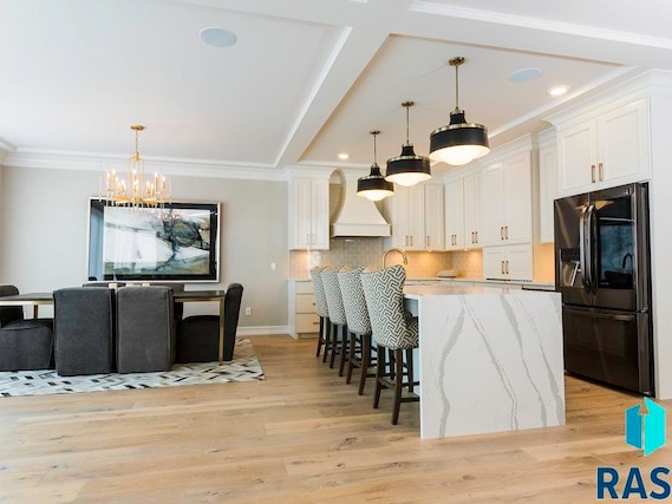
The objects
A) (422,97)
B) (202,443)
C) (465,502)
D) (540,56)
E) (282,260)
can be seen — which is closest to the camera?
(465,502)

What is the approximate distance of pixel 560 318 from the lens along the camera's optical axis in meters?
2.86

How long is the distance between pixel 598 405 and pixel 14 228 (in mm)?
6810

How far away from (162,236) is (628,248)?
5.44m

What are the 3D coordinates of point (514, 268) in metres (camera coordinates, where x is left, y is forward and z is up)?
(-2.11, 5.20, -0.20)

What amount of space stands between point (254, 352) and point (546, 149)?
4092 mm

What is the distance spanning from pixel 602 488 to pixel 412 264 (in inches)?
205

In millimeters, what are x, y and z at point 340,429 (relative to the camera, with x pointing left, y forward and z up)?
(-29, 2756, -1126)

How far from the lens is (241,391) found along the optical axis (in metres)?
3.60

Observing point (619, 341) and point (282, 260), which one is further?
point (282, 260)

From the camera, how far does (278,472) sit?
216 centimetres

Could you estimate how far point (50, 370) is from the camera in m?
4.14

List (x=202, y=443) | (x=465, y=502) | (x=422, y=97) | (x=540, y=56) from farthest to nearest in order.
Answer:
(x=422, y=97)
(x=540, y=56)
(x=202, y=443)
(x=465, y=502)

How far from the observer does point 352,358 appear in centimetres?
385

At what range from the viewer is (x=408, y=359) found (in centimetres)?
313

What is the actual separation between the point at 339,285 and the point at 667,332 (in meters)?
2.59

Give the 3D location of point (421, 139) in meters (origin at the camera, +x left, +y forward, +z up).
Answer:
(-1.04, 5.35, 1.38)

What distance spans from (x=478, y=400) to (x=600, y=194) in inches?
87.9

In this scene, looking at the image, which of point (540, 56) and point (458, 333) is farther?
point (540, 56)

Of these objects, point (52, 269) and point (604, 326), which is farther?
point (52, 269)

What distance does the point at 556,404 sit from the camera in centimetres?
285

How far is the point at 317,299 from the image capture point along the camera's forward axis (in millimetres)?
4867

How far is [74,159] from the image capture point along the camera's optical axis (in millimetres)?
5825
